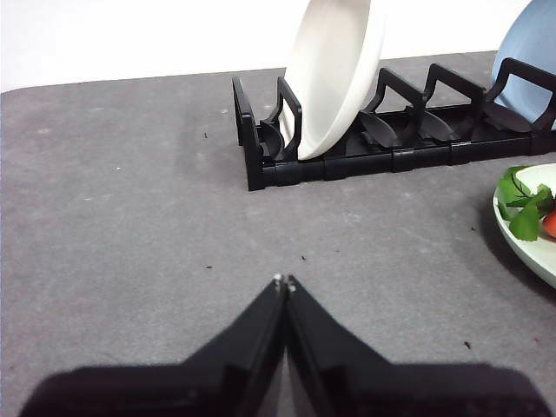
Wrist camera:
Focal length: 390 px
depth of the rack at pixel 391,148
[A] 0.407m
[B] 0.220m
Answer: A
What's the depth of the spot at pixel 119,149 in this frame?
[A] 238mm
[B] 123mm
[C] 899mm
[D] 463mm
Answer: D
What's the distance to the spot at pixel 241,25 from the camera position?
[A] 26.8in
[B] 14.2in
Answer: A
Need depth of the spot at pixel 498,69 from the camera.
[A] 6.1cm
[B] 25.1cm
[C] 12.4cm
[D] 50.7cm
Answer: D
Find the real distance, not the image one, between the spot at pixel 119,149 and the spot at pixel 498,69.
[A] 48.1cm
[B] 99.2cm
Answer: A
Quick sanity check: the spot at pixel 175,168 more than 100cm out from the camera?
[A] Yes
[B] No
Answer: B
